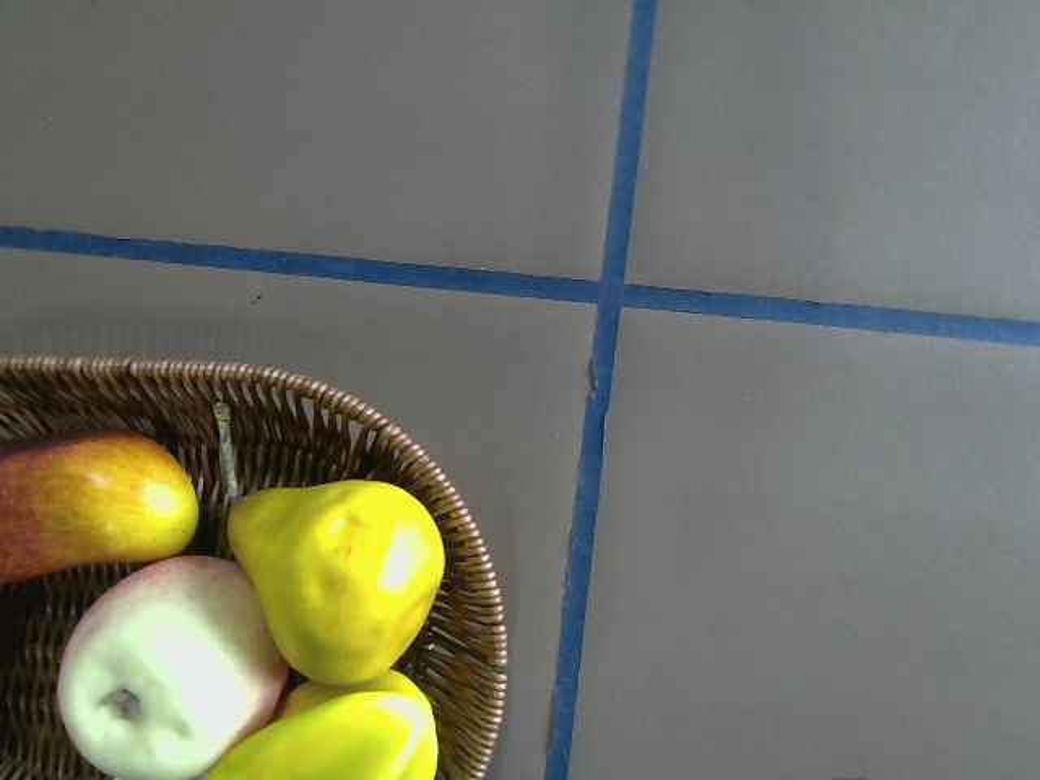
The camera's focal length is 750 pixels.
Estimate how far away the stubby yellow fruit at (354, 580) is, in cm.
27.8
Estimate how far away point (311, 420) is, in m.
0.32
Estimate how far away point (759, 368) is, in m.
0.33
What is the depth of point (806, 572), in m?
0.33
